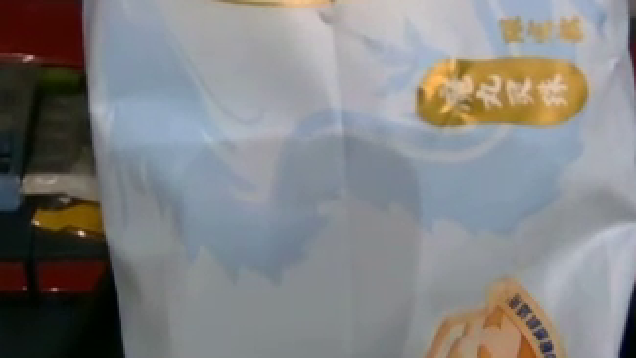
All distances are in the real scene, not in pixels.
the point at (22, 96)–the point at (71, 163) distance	12 centimeters.
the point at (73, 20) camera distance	39 centimeters.
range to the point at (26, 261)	72 centimeters.
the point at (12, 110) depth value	76 centimeters.
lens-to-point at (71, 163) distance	74 centimeters.
